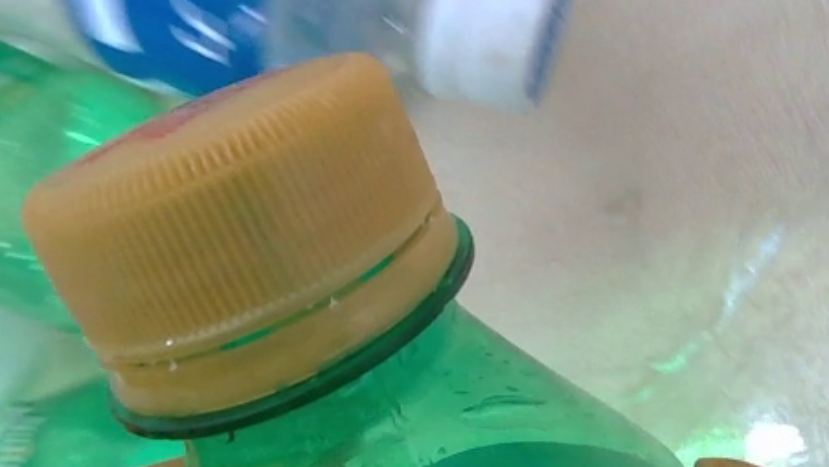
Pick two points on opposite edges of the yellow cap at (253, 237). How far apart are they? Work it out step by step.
Actual size ≈ 3.3 cm
Edge pixels: (78, 318), (425, 160)
Size in pixels = √((425 − 78)² + (318 − 160)²) = 381 px
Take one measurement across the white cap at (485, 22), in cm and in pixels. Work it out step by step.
Actual size ≈ 2.6 cm
Edge pixels: (424, 4), (559, 44)
Size in pixels = √((559 − 424)² + (44 − 4)²) = 141 px
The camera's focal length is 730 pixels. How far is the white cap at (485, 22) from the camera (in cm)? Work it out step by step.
Distance from the camera = focal length × actual size ÷ size in pixels = 730 × 2.6 ÷ 141 = 13.5 cm
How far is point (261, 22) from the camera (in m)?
0.124
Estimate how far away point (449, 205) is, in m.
0.183
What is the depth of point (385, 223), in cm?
6.2
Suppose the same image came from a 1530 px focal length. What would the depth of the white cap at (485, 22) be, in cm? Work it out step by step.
Distance from the camera = focal length × actual size ÷ size in pixels = 1530 × 2.6 ÷ 141 = 28.2 cm
